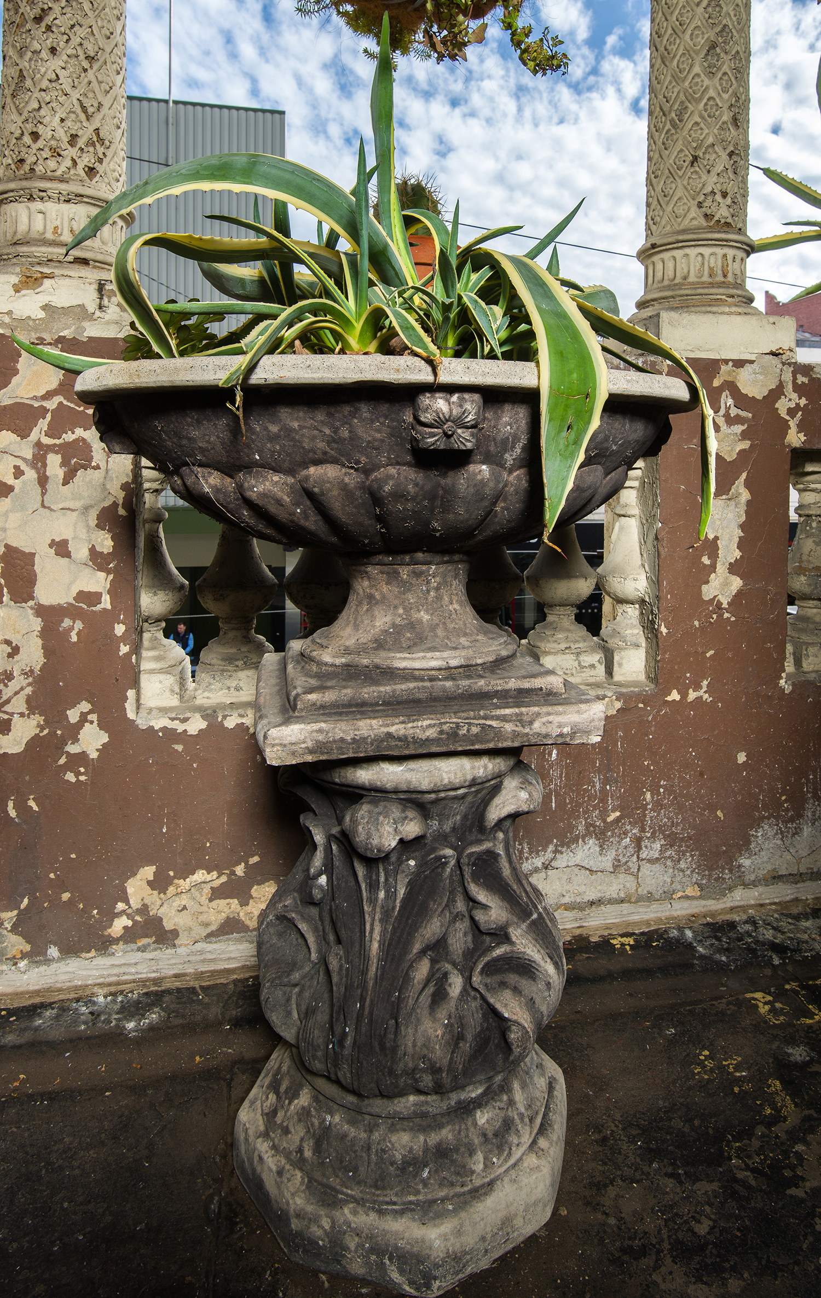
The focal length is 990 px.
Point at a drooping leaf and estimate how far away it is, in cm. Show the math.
Pixel: (256, 182)
Edges: (118, 195), (383, 231)
Size in pixels = sqrt((383 - 118)**2 + (231 - 195)**2) = 267 px
Physical size ~ 30.8 cm
Distance from the camera = focal length * physical size / size in pixels = 990 * 30.8 / 267 = 114.2 cm
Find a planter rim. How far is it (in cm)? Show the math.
Pixel: (359, 376)
Edges: (85, 371), (692, 387)
Size in pixels = sqrt((692 - 85)**2 + (387 - 371)**2) = 607 px
Physical size ~ 62.8 cm
Distance from the camera = focal length * physical size / size in pixels = 990 * 62.8 / 607 = 102.4 cm
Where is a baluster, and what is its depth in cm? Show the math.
Pixel: (157, 603)
Edges: (144, 460), (165, 707)
Size in pixels = sqrt((165 - 144)**2 + (707 - 460)**2) = 248 px
Physical size ~ 46.2 cm
Distance from the camera = focal length * physical size / size in pixels = 990 * 46.2 / 248 = 184.4 cm
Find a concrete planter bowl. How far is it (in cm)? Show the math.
Pixel: (381, 517)
Edges: (86, 371), (568, 688)
Size in pixels = sqrt((568 - 86)**2 + (688 - 371)**2) = 577 px
Physical size ~ 66.4 cm
Distance from the camera = focal length * physical size / size in pixels = 990 * 66.4 / 577 = 113.9 cm
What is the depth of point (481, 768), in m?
1.25
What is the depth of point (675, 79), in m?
2.03
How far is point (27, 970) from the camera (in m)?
1.79
